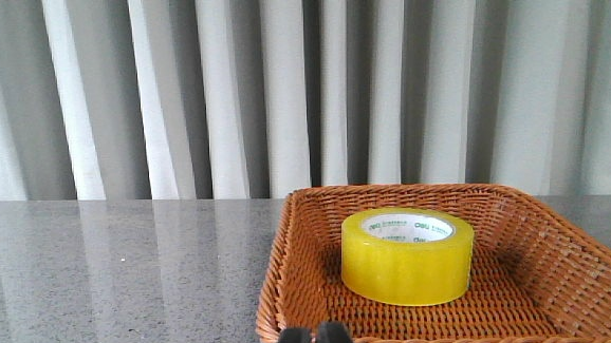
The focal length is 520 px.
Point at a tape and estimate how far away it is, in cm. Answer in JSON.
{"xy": [407, 255], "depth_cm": 39.7}
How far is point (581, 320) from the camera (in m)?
0.360
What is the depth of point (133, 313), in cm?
43.8
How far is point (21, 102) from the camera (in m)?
0.754
